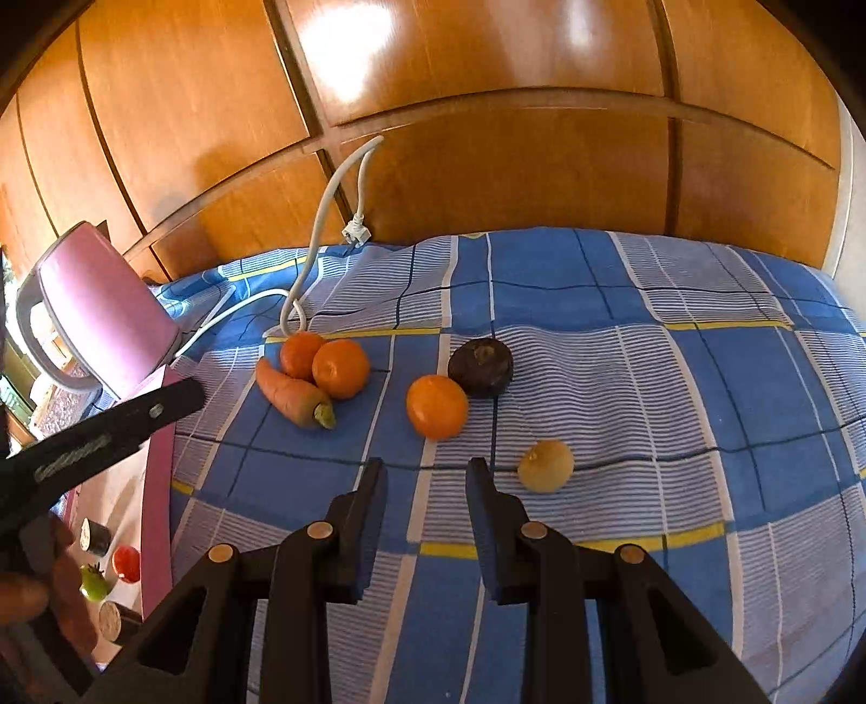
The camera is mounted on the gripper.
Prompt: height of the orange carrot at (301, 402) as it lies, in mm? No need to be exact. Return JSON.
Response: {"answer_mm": 23}

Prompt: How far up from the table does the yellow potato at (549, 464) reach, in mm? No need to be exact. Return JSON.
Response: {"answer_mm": 18}

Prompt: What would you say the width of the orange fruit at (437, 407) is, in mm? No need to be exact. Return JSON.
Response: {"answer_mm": 35}

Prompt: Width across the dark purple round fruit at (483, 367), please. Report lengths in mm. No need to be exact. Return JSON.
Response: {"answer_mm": 40}

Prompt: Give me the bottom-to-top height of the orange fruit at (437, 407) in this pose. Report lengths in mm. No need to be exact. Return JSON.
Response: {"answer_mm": 23}

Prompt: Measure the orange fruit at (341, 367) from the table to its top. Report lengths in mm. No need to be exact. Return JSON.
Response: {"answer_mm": 29}

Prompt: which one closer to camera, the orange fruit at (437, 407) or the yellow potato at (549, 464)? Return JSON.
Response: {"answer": "yellow potato"}

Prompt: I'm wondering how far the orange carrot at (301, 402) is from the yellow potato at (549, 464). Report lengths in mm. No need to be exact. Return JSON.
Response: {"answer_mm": 152}

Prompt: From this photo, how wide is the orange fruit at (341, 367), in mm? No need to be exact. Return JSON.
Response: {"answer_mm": 38}

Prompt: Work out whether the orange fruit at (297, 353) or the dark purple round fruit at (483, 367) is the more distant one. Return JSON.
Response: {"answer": "orange fruit"}

